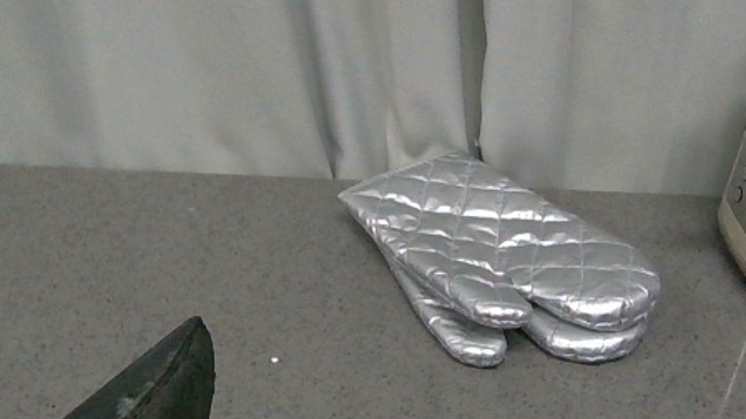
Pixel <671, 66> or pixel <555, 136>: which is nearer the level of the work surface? pixel <555, 136>
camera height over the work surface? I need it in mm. 351 mm
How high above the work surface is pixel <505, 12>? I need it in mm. 191 mm
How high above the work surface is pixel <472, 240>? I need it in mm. 31 mm
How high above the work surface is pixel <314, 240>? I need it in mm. 0 mm
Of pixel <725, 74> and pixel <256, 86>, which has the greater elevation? pixel <725, 74>
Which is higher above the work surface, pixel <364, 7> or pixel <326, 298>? pixel <364, 7>
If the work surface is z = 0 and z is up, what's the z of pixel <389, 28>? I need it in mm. 169 mm
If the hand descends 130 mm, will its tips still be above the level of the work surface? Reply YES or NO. YES
